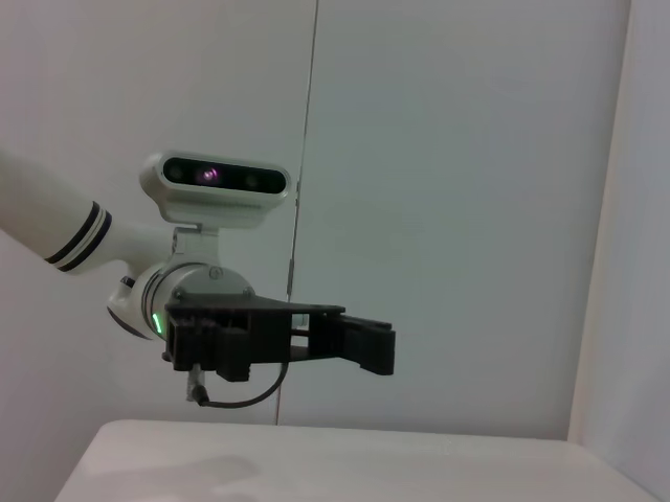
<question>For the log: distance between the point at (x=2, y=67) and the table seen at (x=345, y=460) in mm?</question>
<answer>537</answer>
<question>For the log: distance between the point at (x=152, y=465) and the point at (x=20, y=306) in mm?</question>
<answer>239</answer>
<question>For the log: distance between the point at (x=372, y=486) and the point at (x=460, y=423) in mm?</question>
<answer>209</answer>
